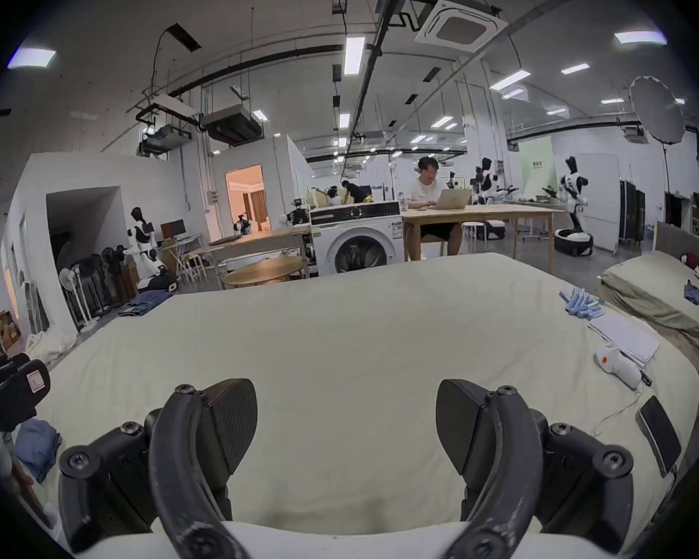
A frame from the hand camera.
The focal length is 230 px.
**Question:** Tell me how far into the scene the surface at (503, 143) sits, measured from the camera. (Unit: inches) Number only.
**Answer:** 186.1

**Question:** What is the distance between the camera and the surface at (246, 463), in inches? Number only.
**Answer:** 8.5

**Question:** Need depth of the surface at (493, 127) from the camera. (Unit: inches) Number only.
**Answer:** 181.8

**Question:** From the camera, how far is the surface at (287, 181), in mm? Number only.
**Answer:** 5729

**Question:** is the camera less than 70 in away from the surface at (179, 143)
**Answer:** No.

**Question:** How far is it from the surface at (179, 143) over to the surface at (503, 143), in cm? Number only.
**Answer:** 893.7

